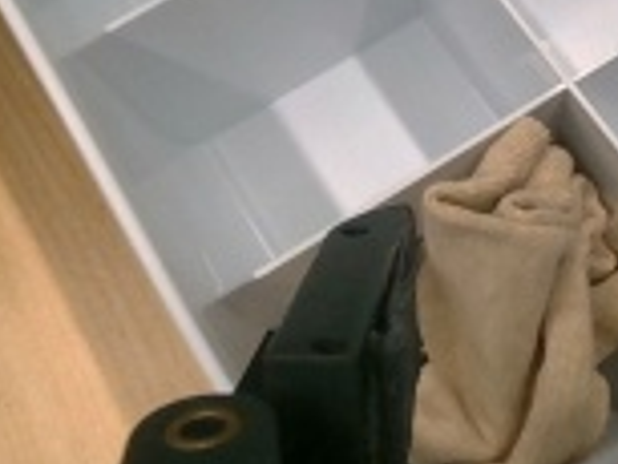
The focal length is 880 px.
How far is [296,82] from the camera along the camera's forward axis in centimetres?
23.4

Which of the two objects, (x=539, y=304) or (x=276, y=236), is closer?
(x=539, y=304)

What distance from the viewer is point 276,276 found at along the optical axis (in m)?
0.17

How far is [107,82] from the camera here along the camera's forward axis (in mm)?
198

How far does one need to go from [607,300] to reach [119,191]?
92 millimetres

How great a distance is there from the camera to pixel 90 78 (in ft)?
0.62

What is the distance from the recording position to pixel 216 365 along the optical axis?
13.5 cm

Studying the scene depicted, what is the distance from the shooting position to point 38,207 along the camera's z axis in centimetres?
24.5

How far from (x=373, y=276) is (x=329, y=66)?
0.16 m

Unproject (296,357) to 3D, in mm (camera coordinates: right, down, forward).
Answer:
(-1, 10, 72)

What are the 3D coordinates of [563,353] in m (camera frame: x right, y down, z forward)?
(0.042, 0.020, 0.142)

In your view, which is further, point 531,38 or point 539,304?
point 531,38

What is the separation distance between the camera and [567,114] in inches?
6.55

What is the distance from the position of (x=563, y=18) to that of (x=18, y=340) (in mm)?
160

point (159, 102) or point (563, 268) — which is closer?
point (563, 268)

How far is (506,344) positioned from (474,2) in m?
0.08

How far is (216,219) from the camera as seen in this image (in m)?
0.22

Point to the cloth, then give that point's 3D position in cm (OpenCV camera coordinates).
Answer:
(527, 308), at (3.7, 1.3, 14.5)
